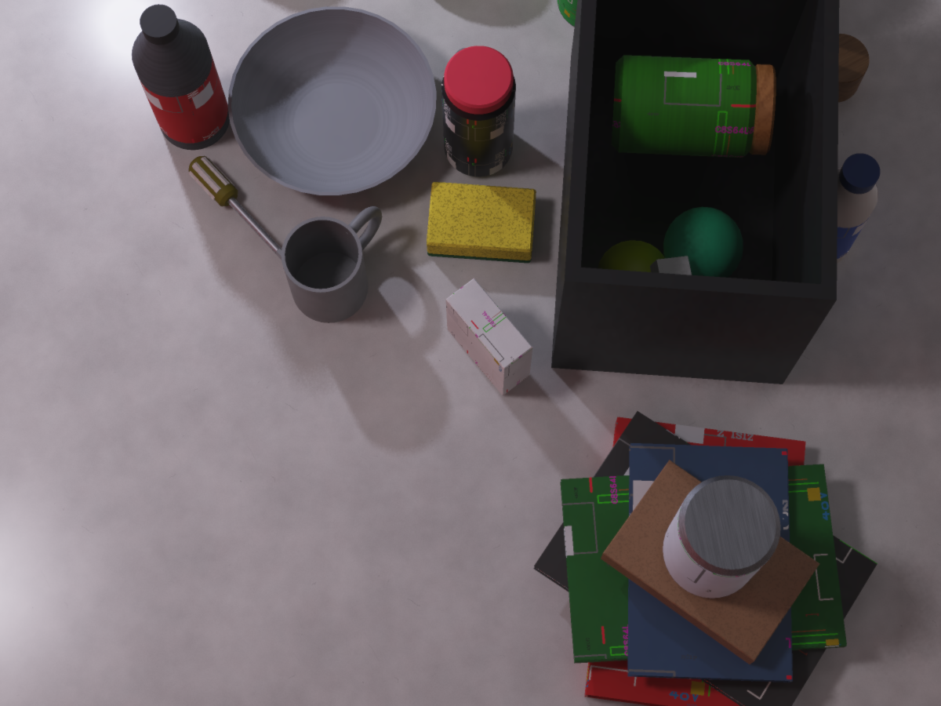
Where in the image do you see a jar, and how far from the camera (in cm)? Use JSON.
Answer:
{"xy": [692, 107], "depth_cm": 127.4}

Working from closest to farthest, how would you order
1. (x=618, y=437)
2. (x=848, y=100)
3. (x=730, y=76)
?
(x=730, y=76) < (x=618, y=437) < (x=848, y=100)

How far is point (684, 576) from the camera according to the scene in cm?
123.0

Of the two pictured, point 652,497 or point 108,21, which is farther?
point 108,21

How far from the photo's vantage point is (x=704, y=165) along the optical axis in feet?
4.793

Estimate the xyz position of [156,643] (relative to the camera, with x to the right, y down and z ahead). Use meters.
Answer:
(-0.258, 0.239, 1.337)

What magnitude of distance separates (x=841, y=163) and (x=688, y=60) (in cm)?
24.2

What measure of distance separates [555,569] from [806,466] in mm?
224

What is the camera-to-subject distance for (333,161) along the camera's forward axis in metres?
1.461

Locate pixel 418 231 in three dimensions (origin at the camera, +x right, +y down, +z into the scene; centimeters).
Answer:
(-4.6, -10.8, 144.6)

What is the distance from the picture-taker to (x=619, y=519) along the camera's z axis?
4.342 feet

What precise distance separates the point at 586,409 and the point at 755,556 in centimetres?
27.1

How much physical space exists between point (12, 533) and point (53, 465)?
65 millimetres

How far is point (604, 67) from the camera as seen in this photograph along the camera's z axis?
1.488 meters

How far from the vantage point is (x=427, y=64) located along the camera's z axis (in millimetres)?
1440

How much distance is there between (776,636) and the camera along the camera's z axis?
1284mm

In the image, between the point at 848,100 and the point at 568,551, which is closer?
the point at 568,551

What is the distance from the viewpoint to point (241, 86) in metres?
1.445

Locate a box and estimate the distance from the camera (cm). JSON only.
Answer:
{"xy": [488, 336], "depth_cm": 133.1}
